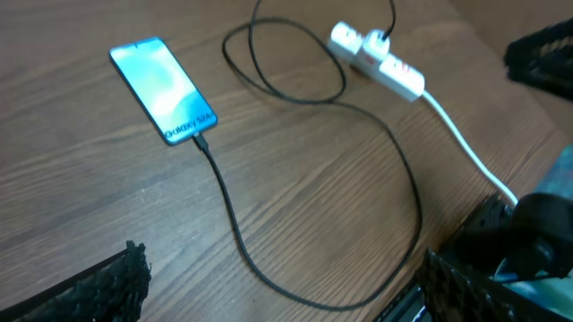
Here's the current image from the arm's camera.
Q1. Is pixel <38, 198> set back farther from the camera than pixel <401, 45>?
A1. no

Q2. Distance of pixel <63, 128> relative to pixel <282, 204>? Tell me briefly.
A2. The 3D distance between pixel <282, 204> and pixel <63, 128> comes to 0.276 m.

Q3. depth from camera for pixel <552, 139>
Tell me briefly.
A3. From where the picture was taken, pixel <552, 139> is about 0.700 m away.

